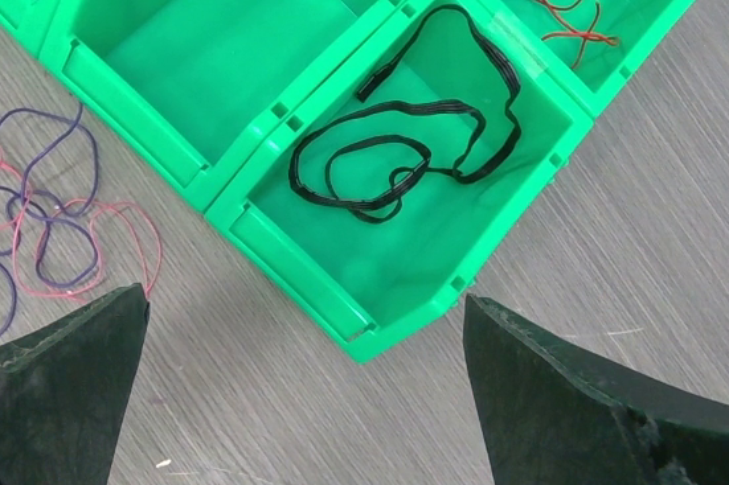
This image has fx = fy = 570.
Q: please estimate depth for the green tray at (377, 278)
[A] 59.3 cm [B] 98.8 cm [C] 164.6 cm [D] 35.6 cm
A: D
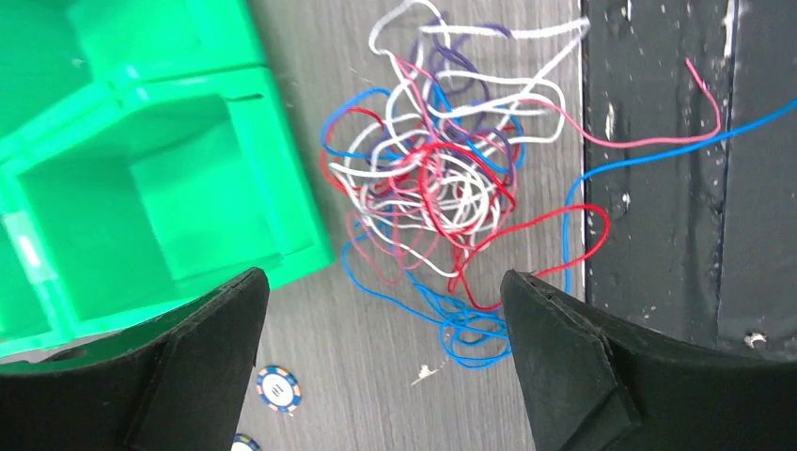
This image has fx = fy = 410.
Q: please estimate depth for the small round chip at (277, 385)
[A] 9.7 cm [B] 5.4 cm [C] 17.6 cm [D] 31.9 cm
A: D
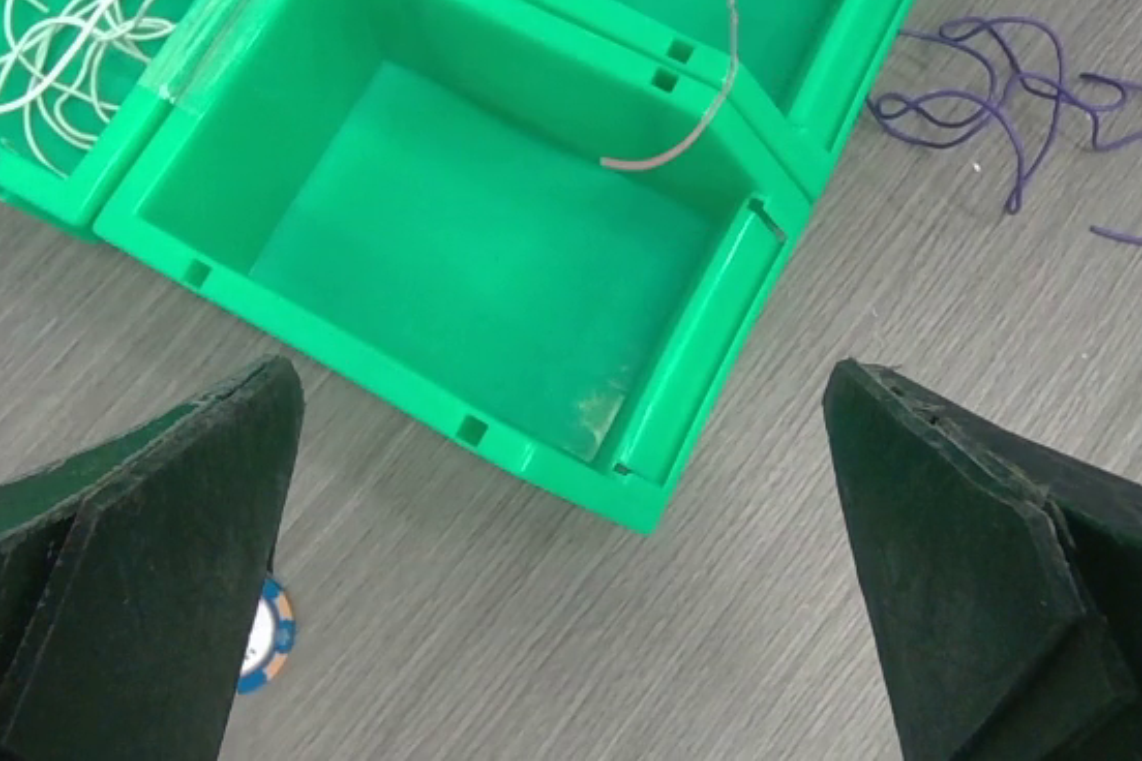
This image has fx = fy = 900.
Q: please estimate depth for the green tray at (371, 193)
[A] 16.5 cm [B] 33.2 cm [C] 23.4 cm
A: B
